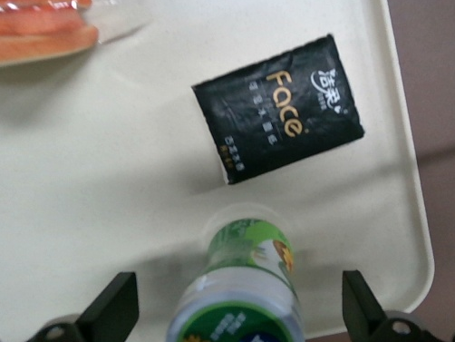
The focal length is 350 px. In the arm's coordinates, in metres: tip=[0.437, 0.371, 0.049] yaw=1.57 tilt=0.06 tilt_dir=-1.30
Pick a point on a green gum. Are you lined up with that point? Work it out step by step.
Green gum: pixel (244, 298)
Spot straight below the gripper: (243, 274)
Error right in the image ≈ 0.005 m
Error up in the image ≈ 0.005 m (measured parallel to the ground, though from here the point appears below the landing spot)
Image right, in the arm's axes = (cos(yaw), sin(yaw)) = (cos(1.57), sin(1.57)) = (0.001, 1.000)
Image up, in the arm's axes = (-sin(yaw), cos(yaw)) = (-1.000, 0.001)
Move = error right · image right + error up · image up = 0.005 · (0.001, 1.000) + 0.005 · (-1.000, 0.001) = (-0.005, 0.005) m
Goal = tip + move = (0.437, 0.371) + (-0.005, 0.005) = (0.432, 0.376) m
Distance to move = √((-0.005)² + 0.005²) = 0.007 m
Lined up (within 0.02 m)? 0.007 < 0.02, so yes
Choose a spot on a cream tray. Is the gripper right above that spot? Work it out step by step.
Cream tray: pixel (107, 172)
Spot straight below the gripper: (243, 274)
Error right in the image ≈ -0.085 m
Error up in the image ≈ 0.037 m
Image right, in the arm's axes = (cos(yaw), sin(yaw)) = (cos(1.57), sin(1.57)) = (0.001, 1.000)
Image up, in the arm's axes = (-sin(yaw), cos(yaw)) = (-1.000, 0.001)
Move = error right · image right + error up · image up = -0.085 · (0.001, 1.000) + 0.037 · (-1.000, 0.001) = (-0.037, -0.085) m
Goal = tip + move = (0.437, 0.371) + (-0.037, -0.085) = (0.400, 0.286) m
Distance to move = √((-0.037)² + (-0.085)²) = 0.093 m
Lined up (within 0.02 m)? 0.093 ≥ 0.02, so no
